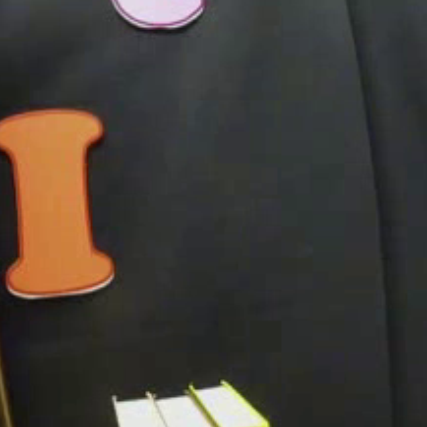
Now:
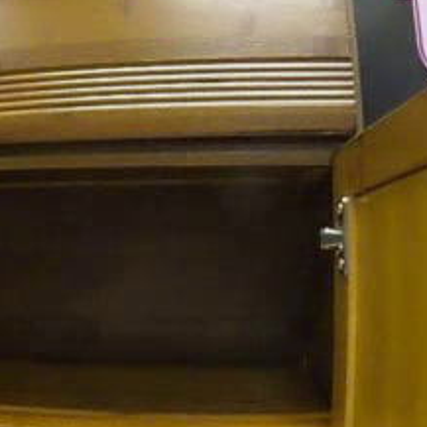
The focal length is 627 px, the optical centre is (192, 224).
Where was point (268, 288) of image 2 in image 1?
out of view
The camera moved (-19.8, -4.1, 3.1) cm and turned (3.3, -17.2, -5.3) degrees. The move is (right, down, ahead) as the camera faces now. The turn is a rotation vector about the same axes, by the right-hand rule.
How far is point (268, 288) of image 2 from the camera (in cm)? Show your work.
Same point in image 1: out of view, so can't triangulate
Depth ≈ 82.1 cm
